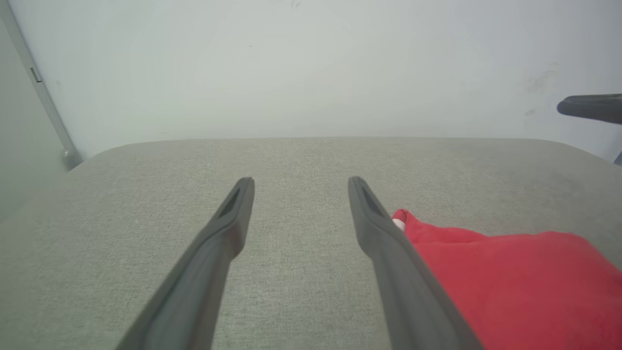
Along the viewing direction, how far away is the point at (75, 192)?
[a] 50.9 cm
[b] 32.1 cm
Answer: [b]
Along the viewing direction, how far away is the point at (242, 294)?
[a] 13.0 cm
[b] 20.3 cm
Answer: [b]
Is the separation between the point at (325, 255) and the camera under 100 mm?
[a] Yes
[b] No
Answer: [b]
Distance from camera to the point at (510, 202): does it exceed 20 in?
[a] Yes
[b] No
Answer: [b]
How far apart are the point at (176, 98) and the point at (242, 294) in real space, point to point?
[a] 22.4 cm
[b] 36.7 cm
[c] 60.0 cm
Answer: [c]
